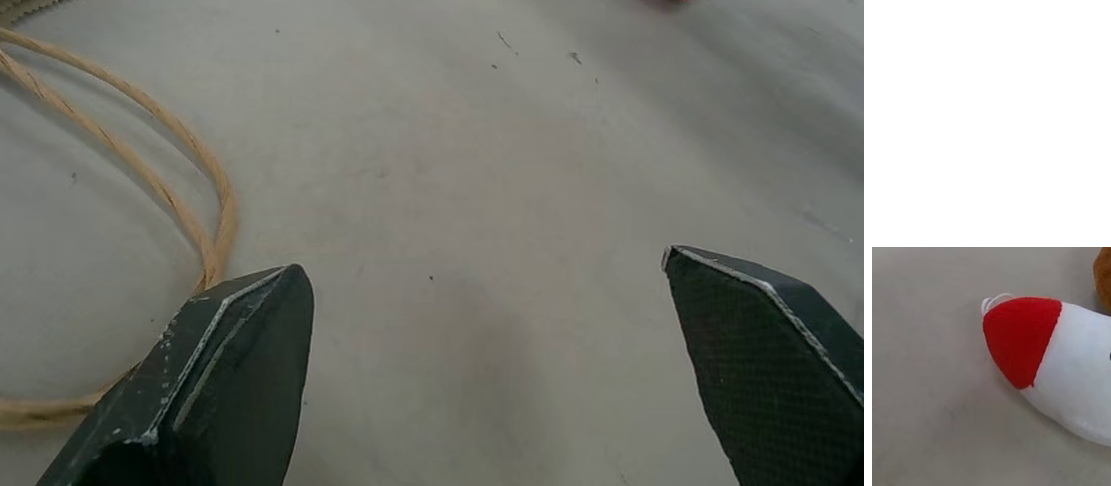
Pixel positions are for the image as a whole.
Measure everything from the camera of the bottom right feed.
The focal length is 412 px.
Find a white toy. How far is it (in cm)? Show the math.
Position in the image: (1098, 375)
Edge pixels: (1073, 433), (1109, 316)
Apparent size = √((1109 - 1073)² + (433 - 316)²) = 122 px
Actual size ≈ 5.7 cm
Distance = focal length · actual size / apparent size = 412 · 5.7 / 122 = 19.2 cm
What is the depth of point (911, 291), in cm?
24.4
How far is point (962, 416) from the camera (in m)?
0.200
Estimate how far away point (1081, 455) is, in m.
0.196
